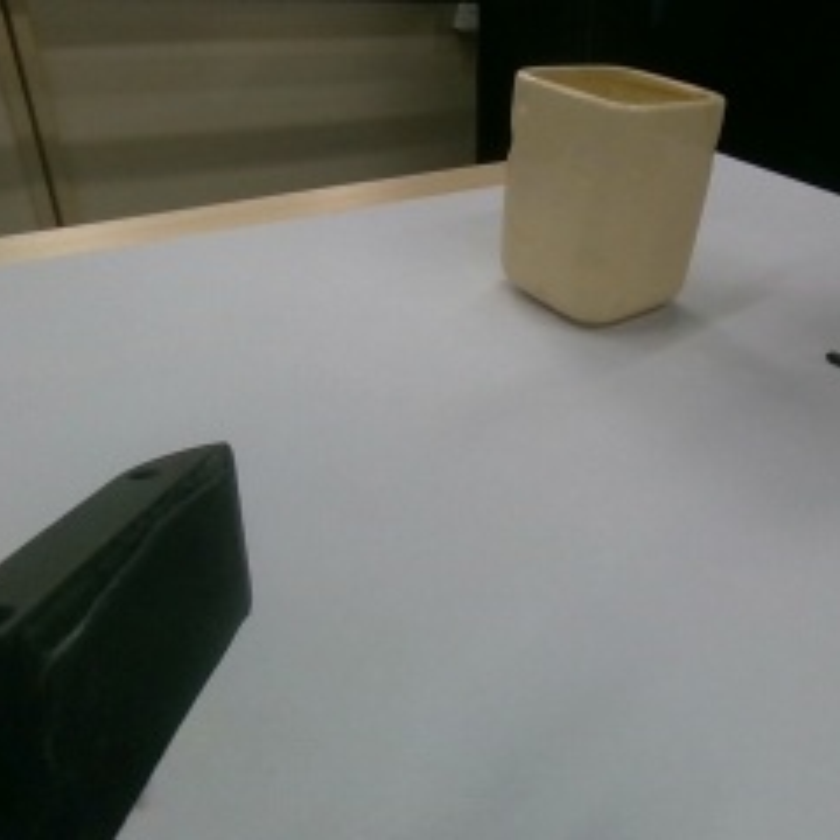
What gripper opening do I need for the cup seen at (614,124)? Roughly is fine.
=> 0.10 m wide.
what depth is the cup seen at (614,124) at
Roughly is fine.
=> Maybe 0.33 m.
